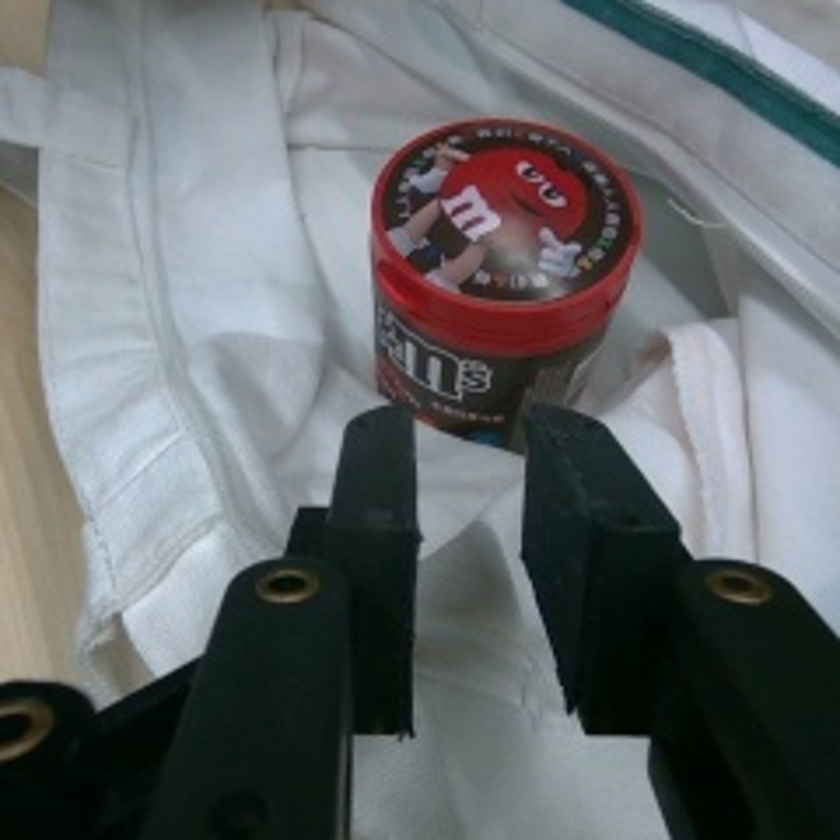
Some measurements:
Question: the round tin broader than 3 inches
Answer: no

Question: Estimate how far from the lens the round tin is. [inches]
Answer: 6.9 inches

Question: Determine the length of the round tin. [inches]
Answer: 3.2 inches

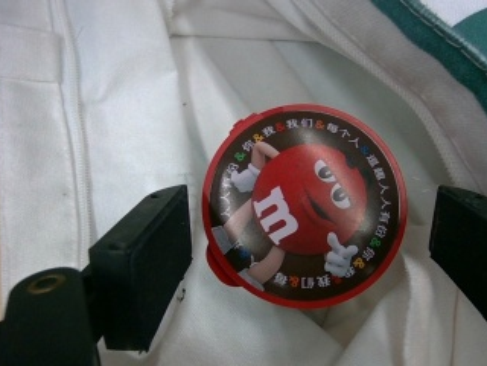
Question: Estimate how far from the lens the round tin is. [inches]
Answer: 4.0 inches

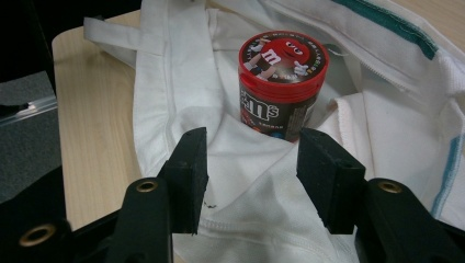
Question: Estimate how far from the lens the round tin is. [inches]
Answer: 6.6 inches

